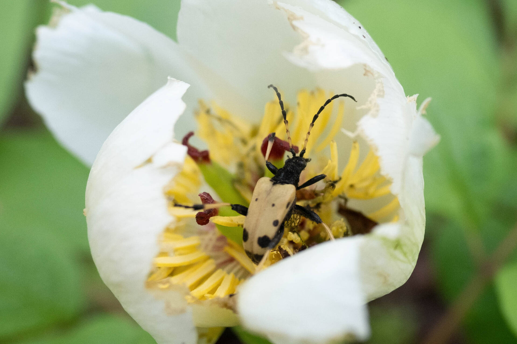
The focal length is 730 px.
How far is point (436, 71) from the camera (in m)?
0.155
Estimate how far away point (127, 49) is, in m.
0.138
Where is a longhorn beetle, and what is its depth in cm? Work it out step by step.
Location: (274, 196)
Endpoints: (248, 256), (335, 95)
Apparent span = √((335 − 248)² + (256 − 95)²) = 183 px
Real span ≈ 3.0 cm
Depth = focal length × real span / apparent span = 730 × 3.0 / 183 = 12.0 cm
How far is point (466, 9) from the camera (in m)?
0.179
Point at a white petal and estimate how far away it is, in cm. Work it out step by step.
Location: (101, 75)
Endpoints: (30, 101), (177, 47)
Apparent span = √((177 − 30)² + (101 − 47)²) = 157 px
Real span ≈ 3.0 cm
Depth = focal length × real span / apparent span = 730 × 3.0 / 157 = 13.9 cm
